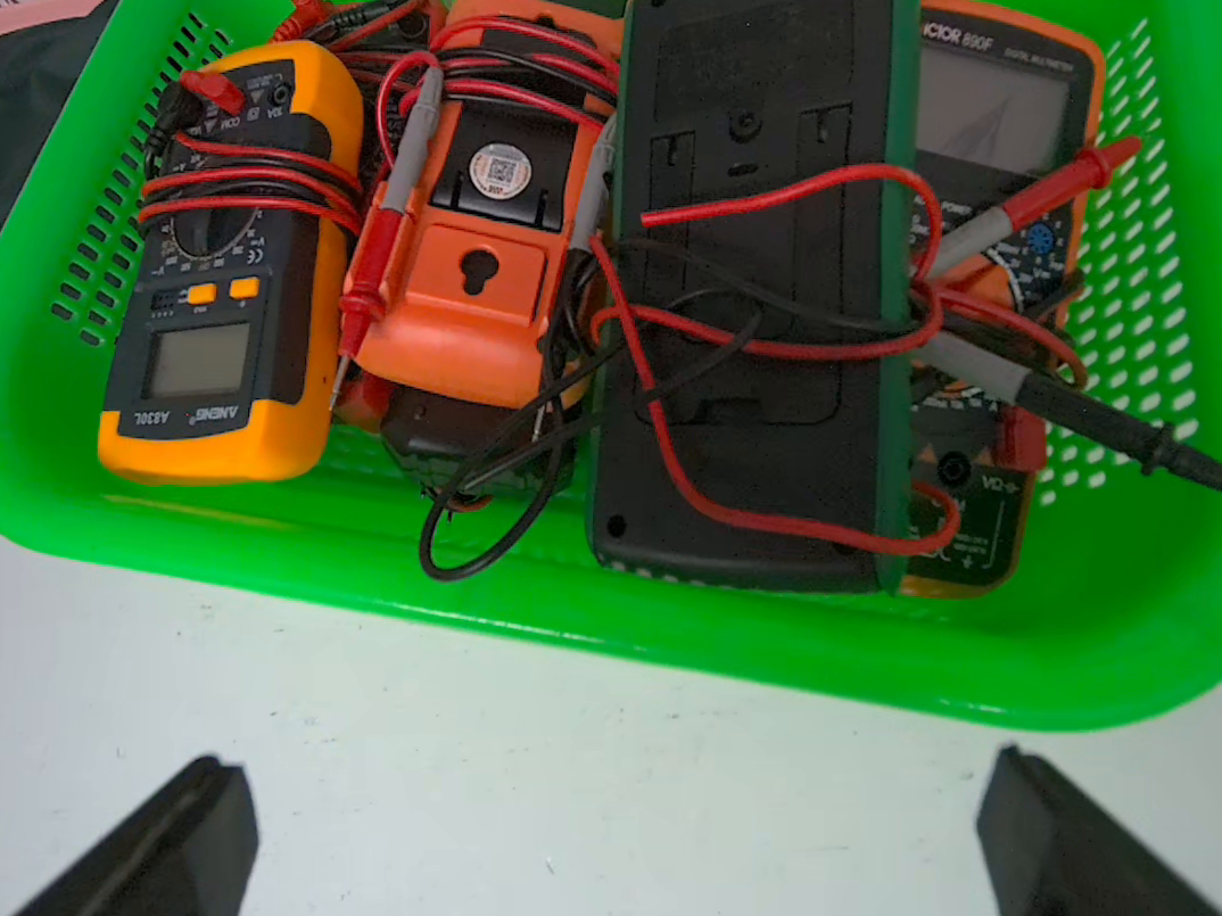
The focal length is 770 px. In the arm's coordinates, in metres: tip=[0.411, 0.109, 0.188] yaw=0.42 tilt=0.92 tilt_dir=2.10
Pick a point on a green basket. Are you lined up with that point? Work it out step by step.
Green basket: at (693, 650)
Spot straight below the gripper: (685, 772)
Error right in the picture ≈ 0.008 m
Error up in the picture ≈ 0.025 m
Picture right, in the arm's axes = (cos(yaw), sin(yaw)) = (cos(0.42), sin(0.42)) = (0.913, 0.408)
Picture up, in the arm's axes = (-sin(yaw), cos(yaw)) = (-0.408, 0.913)
Move = error right * picture right + error up * picture up = 0.008 * (0.913, 0.408) + 0.025 * (-0.408, 0.913) = (-0.003, 0.026) m
Target = tip + move = (0.411, 0.109) + (-0.003, 0.026) = (0.408, 0.135) m
Length of the move = sqrt((-0.003)^2 + 0.026^2) = 0.026 m
Lined up (within 0.02 m)? 0.026 >= 0.02, so no
